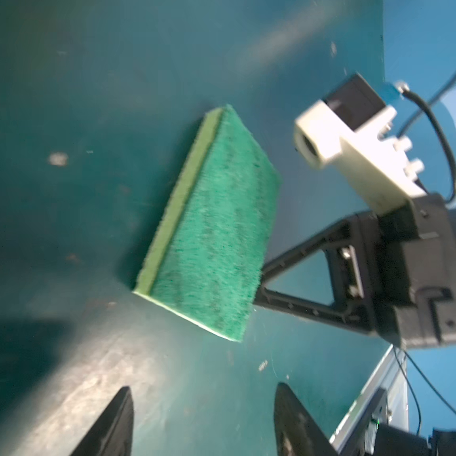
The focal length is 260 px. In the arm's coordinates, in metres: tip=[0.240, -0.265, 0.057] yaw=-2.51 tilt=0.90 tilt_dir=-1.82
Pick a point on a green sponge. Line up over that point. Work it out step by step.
Green sponge: at (205, 259)
Going straight down, the gripper lands at: (129, 362)
Error right in the picture ≈ 0.031 m
Error up in the picture ≈ 0.046 m
Picture right, in the arm's axes = (cos(yaw), sin(yaw)) = (cos(-2.51), sin(-2.51)) = (-0.807, -0.590)
Picture up, in the arm's axes = (-sin(yaw), cos(yaw)) = (0.590, -0.807)
Move = error right × picture right + error up × picture up = 0.031 × (-0.807, -0.590) + 0.046 × (0.590, -0.807) = (0.002, -0.055) m
Target = tip + move = (0.240, -0.265) + (0.002, -0.055) = (0.242, -0.320) m
Distance to move = √(0.002² + (-0.055)²) = 0.055 m
Lined up before the move (within 0.02 m)? 0.055 ≥ 0.02, so no
